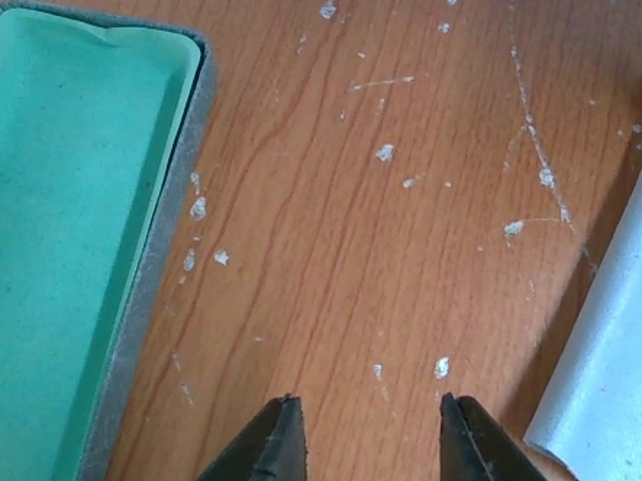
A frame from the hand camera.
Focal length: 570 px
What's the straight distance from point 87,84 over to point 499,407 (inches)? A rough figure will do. 6 in
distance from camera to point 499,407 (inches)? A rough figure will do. 6 in
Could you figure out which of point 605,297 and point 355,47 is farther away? point 355,47
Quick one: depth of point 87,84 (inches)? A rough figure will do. 7 in
